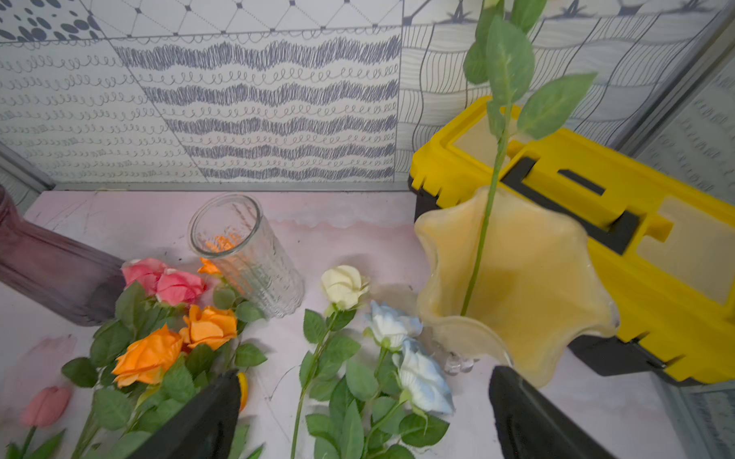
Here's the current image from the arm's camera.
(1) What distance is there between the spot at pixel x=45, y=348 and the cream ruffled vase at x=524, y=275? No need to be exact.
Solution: Just about 682 millimetres.
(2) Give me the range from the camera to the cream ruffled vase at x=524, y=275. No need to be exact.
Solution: It's roughly 271 millimetres from the lens.
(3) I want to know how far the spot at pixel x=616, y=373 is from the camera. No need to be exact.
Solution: Looks like 344 millimetres.
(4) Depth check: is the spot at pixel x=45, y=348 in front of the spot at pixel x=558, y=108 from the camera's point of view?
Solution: no
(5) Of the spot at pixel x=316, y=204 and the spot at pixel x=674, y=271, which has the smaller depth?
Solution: Closer: the spot at pixel x=674, y=271
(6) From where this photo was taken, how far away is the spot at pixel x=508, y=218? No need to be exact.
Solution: 248 millimetres from the camera.
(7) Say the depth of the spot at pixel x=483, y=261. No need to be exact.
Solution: 284 millimetres from the camera.
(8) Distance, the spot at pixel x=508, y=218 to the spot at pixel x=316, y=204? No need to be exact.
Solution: Roughly 374 millimetres in a straight line.
